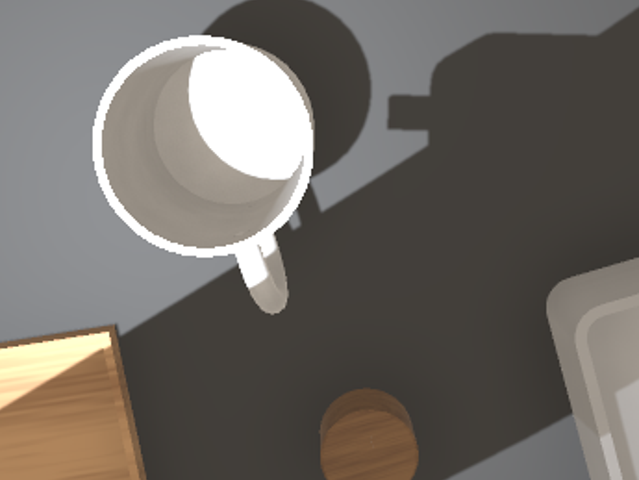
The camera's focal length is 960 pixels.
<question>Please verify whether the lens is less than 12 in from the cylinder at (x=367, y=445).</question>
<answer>No.</answer>
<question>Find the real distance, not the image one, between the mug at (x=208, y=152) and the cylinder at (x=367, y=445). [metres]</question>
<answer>0.155</answer>
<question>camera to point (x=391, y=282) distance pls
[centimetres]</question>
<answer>46.2</answer>
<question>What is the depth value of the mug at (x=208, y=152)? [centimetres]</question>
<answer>44.6</answer>
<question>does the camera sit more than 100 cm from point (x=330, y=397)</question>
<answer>No.</answer>
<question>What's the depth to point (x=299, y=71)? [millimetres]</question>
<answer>444</answer>
